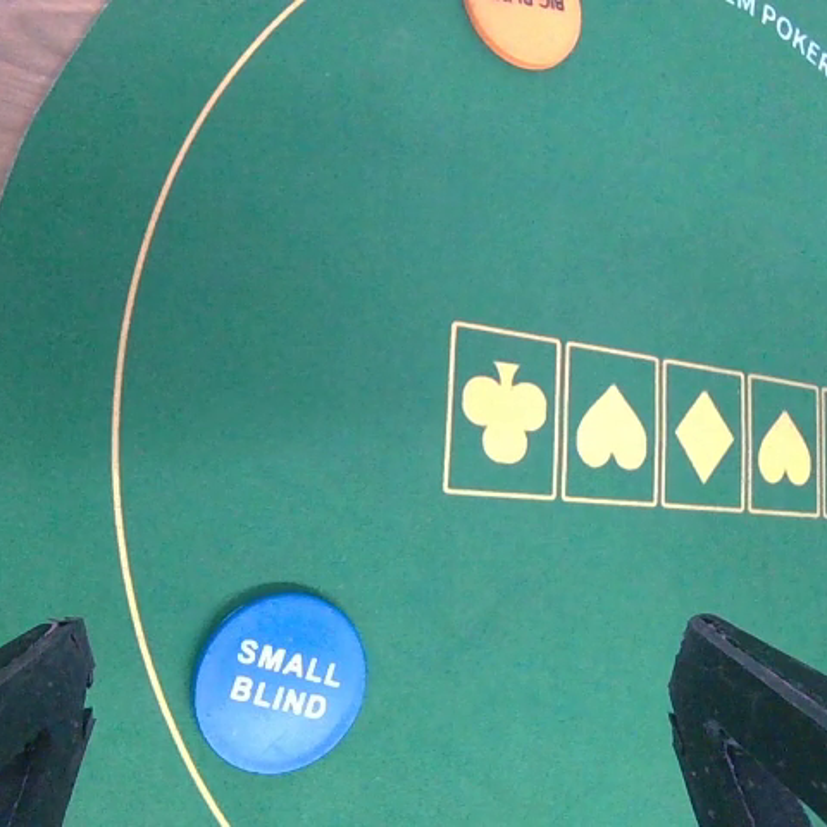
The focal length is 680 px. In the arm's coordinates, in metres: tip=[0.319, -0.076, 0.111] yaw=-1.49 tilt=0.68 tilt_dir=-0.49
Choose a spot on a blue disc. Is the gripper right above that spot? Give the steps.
Blue disc: at (278, 693)
Going straight down, the gripper lands at: (233, 585)
Error right in the image ≈ 0.012 m
Error up in the image ≈ -0.029 m
Image right, in the arm's axes = (cos(yaw), sin(yaw)) = (cos(-1.49), sin(-1.49)) = (0.081, -0.997)
Image up, in the arm's axes = (-sin(yaw), cos(yaw)) = (0.997, 0.081)
Move = error right · image right + error up · image up = 0.012 · (0.081, -0.997) + (-0.029) · (0.997, 0.081) = (-0.028, -0.014) m
New position = tip + move = (0.319, -0.076) + (-0.028, -0.014) = (0.291, -0.090) m
Length of the move = √((-0.028)² + (-0.014)²) = 0.031 m
Lined up (within 0.02 m)? 0.031 ≥ 0.02, so no
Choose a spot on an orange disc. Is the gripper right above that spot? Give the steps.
Orange disc: at (531, 33)
Going straight down, the gripper lands at: (233, 585)
Error right in the image ≈ 0.100 m
Error up in the image ≈ 0.186 m
Image right, in the arm's axes = (cos(yaw), sin(yaw)) = (cos(-1.49), sin(-1.49)) = (0.081, -0.997)
Image up, in the arm's axes = (-sin(yaw), cos(yaw)) = (0.997, 0.081)
Move = error right · image right + error up · image up = 0.100 · (0.081, -0.997) + 0.186 · (0.997, 0.081) = (0.194, -0.085) m
New position = tip + move = (0.319, -0.076) + (0.194, -0.085) = (0.513, -0.161) m
Length of the move = √(0.194² + (-0.085)²) = 0.212 m
Lined up (within 0.02 m)? 0.212 ≥ 0.02, so no
